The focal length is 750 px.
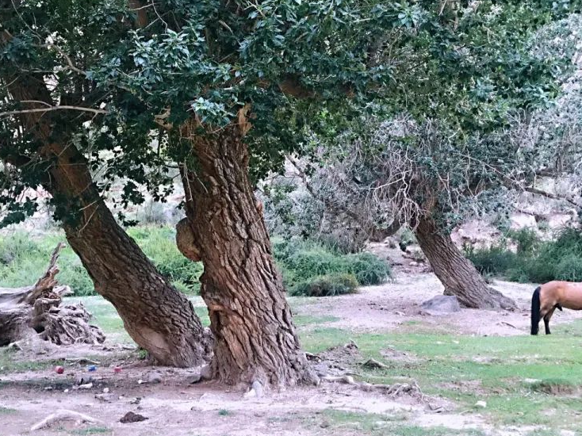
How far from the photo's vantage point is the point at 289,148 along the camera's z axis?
1053 cm

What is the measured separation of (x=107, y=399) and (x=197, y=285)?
15869mm

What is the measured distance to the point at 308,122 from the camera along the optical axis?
33.9ft

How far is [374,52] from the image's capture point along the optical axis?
8.71 m

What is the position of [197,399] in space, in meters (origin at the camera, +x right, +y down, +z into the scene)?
(-1.06, 2.06, 8.55)

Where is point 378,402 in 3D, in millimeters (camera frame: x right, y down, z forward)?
(941, 1988, 8260)

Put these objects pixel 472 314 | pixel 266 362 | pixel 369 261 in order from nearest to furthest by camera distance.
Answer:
pixel 266 362 → pixel 472 314 → pixel 369 261

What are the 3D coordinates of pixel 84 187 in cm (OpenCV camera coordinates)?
(-263, -39, 948)

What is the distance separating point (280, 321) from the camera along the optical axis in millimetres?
9142

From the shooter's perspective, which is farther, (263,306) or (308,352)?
(308,352)

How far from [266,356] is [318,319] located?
8112 mm

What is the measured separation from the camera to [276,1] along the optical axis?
246 inches

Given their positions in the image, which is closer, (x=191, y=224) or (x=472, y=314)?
(x=191, y=224)

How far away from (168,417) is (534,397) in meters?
3.91

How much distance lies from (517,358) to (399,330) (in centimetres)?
455

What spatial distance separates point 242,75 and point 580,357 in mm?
6782

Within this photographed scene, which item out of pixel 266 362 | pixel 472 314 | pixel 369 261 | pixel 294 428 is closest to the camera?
pixel 294 428

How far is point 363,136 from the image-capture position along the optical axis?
11.9 meters

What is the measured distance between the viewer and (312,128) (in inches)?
415

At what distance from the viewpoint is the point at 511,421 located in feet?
23.9

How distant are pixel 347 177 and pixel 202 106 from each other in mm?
11613

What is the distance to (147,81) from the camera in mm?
6275

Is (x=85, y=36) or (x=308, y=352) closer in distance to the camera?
(x=85, y=36)
